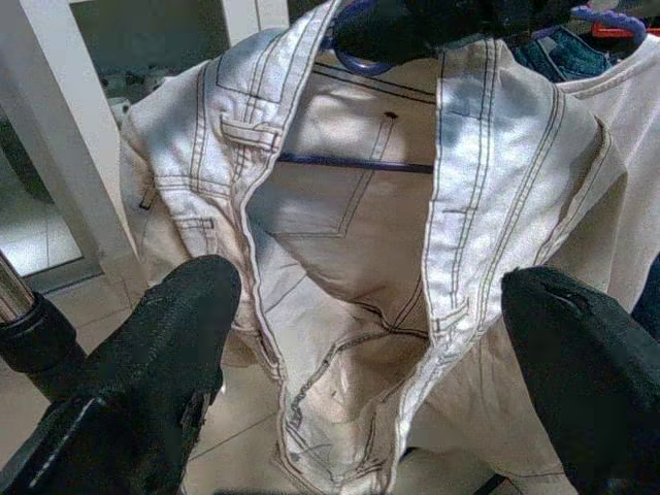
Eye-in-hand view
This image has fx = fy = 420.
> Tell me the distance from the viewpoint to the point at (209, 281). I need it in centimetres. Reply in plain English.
Maybe 8.4 cm.
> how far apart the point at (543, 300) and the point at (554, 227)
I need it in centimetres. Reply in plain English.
I'd say 20.8 cm.
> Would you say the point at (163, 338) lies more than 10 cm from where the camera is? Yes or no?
no
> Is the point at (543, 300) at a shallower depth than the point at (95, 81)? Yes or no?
yes
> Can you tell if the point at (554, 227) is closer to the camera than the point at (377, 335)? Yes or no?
yes
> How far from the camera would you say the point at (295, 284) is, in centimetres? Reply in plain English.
39.4 cm, roughly.
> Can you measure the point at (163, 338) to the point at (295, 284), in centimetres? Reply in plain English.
About 32.8 cm.
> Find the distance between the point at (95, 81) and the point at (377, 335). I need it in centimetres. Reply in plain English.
~60.2 cm
